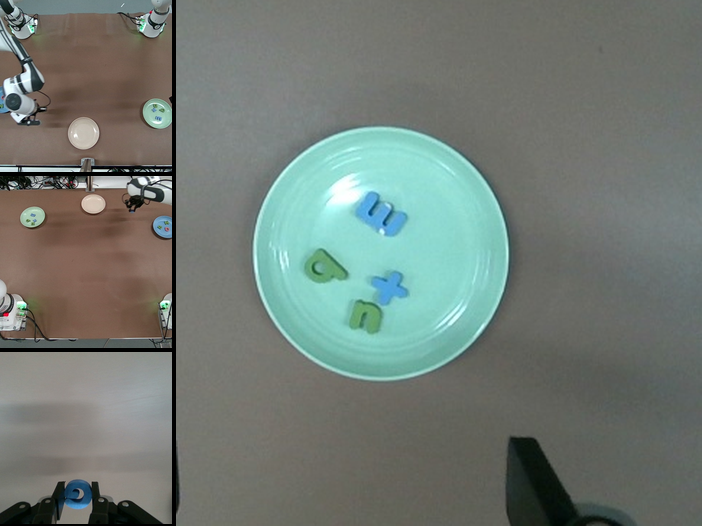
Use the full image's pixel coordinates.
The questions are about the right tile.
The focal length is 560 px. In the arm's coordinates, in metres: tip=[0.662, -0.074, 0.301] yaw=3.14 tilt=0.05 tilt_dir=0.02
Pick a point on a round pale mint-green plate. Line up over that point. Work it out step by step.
Round pale mint-green plate: at (293, 194)
Spot straight below the gripper: (384, 299)
Offset right in the image ~ -0.070 m
Offset up in the image ~ 0.087 m
Image right, in the arm's axes = (cos(yaw), sin(yaw)) = (cos(3.14), sin(3.14)) = (-1.000, 0.002)
Image up, in the arm's axes = (-sin(yaw), cos(yaw)) = (-0.002, -1.000)
Move = offset right * image right + offset up * image up = -0.070 * (-1.000, 0.002) + 0.087 * (-0.002, -1.000) = (0.070, -0.087) m
Target = tip + move = (0.662, -0.074) + (0.070, -0.087) = (0.732, -0.161) m
Distance to move = sqrt(0.070**2 + (-0.087)**2) = 0.112 m
Lined up already (within 0.02 m)? 0.112 >= 0.02, so no
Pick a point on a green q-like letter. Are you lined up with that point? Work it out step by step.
Green q-like letter: at (326, 266)
Spot straight below the gripper: (384, 299)
Offset right in the image ~ -0.046 m
Offset up in the image ~ 0.028 m
Image right, in the arm's axes = (cos(yaw), sin(yaw)) = (cos(3.14), sin(3.14)) = (-1.000, 0.002)
Image up, in the arm's axes = (-sin(yaw), cos(yaw)) = (-0.002, -1.000)
Move = offset right * image right + offset up * image up = -0.046 * (-1.000, 0.002) + 0.028 * (-0.002, -1.000) = (0.046, -0.028) m
Target = tip + move = (0.662, -0.074) + (0.046, -0.028) = (0.708, -0.102) m
Distance to move = sqrt(0.046**2 + (-0.028)**2) = 0.054 m
Lined up (within 0.02 m)? 0.054 >= 0.02, so no
